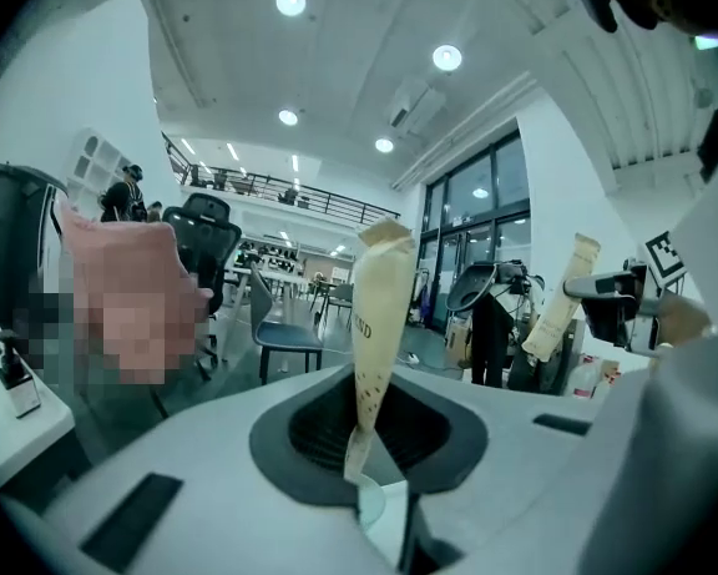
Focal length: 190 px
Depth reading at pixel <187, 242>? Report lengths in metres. 0.90 metres.
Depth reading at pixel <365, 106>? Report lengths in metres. 3.87 metres.
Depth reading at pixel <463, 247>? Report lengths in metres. 3.82 metres.
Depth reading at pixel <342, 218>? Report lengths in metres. 5.68 metres.
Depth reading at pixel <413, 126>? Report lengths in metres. 3.76 metres.
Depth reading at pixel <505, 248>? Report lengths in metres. 2.91 metres.
